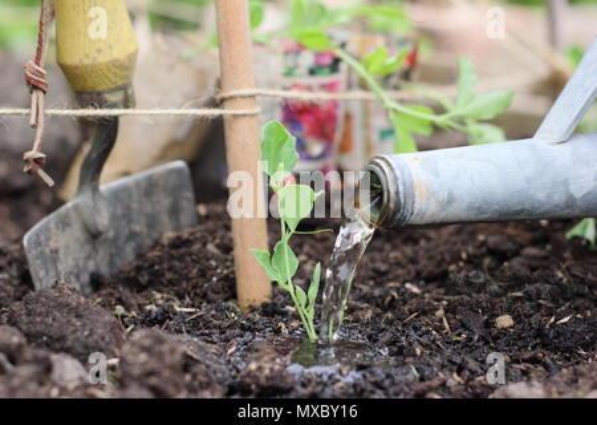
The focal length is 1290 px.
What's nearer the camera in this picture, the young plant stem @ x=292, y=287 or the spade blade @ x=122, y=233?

young plant stem

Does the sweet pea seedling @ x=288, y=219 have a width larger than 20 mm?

yes

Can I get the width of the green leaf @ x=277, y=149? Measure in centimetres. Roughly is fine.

2

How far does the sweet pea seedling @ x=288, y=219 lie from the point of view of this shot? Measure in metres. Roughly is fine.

0.70

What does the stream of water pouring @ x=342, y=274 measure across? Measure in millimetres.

16

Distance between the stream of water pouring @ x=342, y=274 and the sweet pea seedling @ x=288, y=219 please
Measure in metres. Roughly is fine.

0.06

